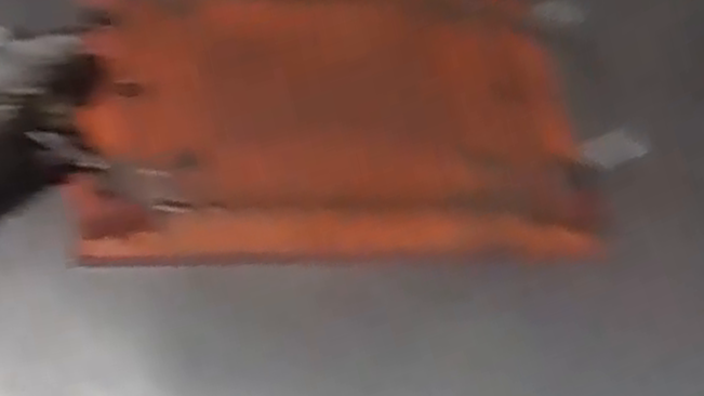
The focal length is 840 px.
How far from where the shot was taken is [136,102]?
518mm

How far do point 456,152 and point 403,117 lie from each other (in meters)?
0.039

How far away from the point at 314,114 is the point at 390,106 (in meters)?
0.048

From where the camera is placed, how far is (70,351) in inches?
16.62

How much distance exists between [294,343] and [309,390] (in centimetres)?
2.7

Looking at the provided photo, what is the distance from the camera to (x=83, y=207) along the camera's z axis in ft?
1.495

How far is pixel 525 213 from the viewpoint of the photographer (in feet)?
1.672

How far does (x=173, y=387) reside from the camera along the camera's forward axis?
16.68 inches

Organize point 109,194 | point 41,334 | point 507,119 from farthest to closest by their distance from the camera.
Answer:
1. point 507,119
2. point 109,194
3. point 41,334

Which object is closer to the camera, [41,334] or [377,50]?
[41,334]

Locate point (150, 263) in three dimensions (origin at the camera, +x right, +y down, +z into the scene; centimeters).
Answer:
(-11.1, 3.6, 45.5)

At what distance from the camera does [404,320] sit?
0.477 metres

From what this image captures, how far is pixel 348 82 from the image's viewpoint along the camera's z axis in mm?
539

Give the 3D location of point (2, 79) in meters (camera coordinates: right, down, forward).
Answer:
(-0.176, -0.059, 0.421)

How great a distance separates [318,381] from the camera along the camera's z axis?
44.3 centimetres

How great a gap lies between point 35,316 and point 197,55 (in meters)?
0.203

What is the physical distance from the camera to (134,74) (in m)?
0.531

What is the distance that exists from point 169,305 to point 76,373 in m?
0.061

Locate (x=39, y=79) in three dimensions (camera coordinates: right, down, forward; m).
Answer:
(-0.165, -0.062, 0.442)

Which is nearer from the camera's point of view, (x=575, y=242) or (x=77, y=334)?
(x=77, y=334)

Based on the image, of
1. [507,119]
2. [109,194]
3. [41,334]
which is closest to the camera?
[41,334]

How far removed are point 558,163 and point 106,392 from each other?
299mm

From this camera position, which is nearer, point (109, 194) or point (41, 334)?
point (41, 334)
